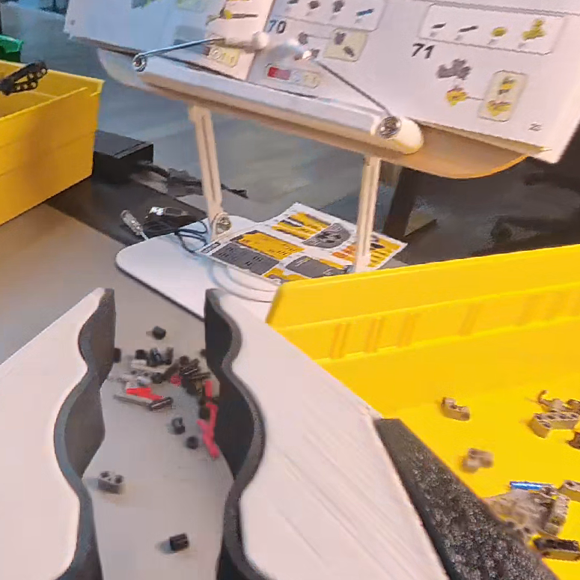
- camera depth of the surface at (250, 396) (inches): 4
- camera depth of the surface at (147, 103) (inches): 137
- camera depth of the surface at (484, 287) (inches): 16
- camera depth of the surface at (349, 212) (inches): 98
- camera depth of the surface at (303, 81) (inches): 16
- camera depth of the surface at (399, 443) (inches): 4
